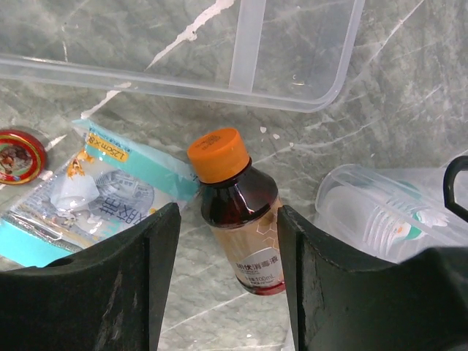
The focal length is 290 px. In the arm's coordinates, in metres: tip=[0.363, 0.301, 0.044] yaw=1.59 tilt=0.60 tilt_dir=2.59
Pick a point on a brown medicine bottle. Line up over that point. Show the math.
Brown medicine bottle: at (241, 202)
Spot straight below the gripper: (233, 205)
Error right in the image ≈ 0.002 m
Error up in the image ≈ 0.005 m
Image right, in the arm's axes = (cos(yaw), sin(yaw)) = (cos(1.59), sin(1.59)) = (-0.019, 1.000)
Image up, in the arm's axes = (-sin(yaw), cos(yaw)) = (-1.000, -0.019)
Move = error right × image right + error up × image up = 0.002 × (-0.019, 1.000) + 0.005 × (-1.000, -0.019) = (-0.005, 0.002) m
New position = tip + move = (0.363, 0.301) + (-0.005, 0.002) = (0.358, 0.303) m
Length of the move = √((-0.005)² + 0.002²) = 0.005 m
Lined up before the move (within 0.02 m)? 0.005 < 0.02, so yes
